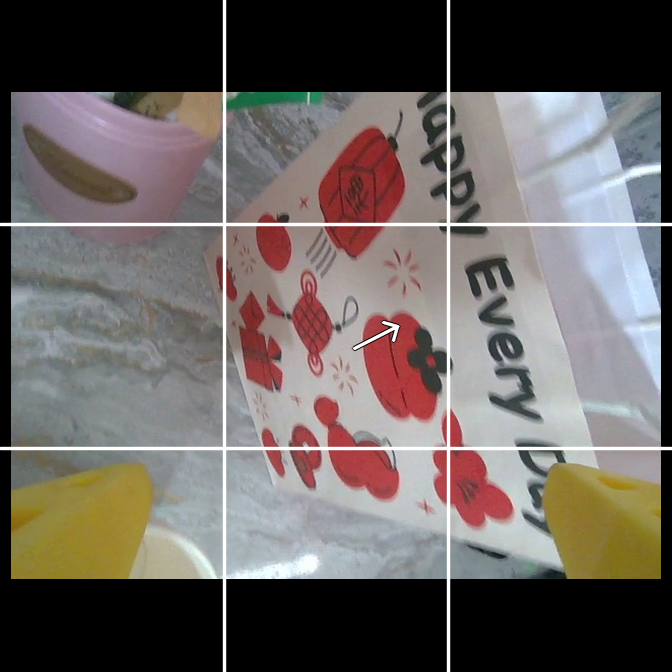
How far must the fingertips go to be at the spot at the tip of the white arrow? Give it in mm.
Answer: 108 mm
